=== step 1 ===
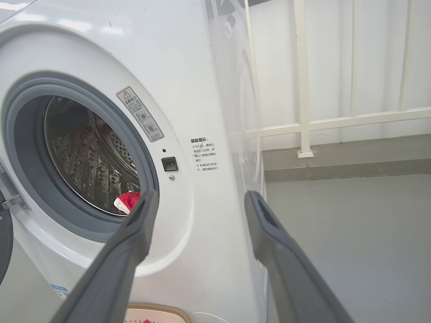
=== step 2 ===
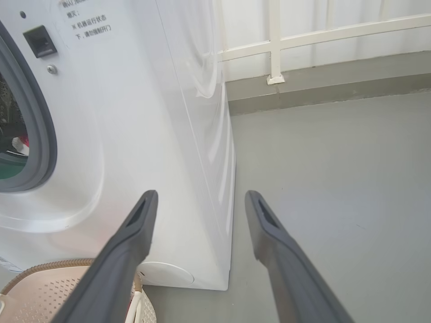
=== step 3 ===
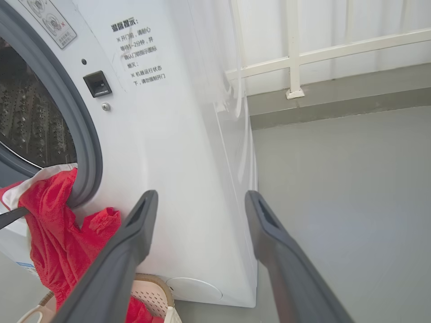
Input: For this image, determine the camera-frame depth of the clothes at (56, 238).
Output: The depth of the clothes at (56, 238) is 308 millimeters.
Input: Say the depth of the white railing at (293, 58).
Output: In this image, the depth of the white railing at (293, 58) is roughly 917 millimeters.
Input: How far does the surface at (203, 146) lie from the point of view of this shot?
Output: The surface at (203, 146) sits 201 millimeters from the camera.
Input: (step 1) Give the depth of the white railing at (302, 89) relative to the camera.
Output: The depth at the white railing at (302, 89) is 990 millimeters.
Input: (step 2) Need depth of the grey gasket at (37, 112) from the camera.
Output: The z-distance from the camera to the grey gasket at (37, 112) is 208 millimeters.
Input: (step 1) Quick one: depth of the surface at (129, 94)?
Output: Measured from the camera, the surface at (129, 94) is 291 millimeters away.
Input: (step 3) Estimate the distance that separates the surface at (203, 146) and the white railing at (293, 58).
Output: Straight-line distance, the surface at (203, 146) to the white railing at (293, 58): 884 millimeters.
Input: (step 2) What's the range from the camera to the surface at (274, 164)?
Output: The surface at (274, 164) is at a depth of 706 millimeters.
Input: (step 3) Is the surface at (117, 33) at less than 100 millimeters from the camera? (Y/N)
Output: N.
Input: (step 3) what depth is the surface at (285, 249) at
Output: Looking through the camera, the surface at (285, 249) is about 72 millimeters away.
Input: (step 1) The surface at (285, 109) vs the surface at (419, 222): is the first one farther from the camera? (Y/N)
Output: Y.
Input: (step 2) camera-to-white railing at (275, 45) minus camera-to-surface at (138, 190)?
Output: The camera's distance to the white railing at (275, 45) is greater than its distance to the surface at (138, 190) by 657 millimeters.
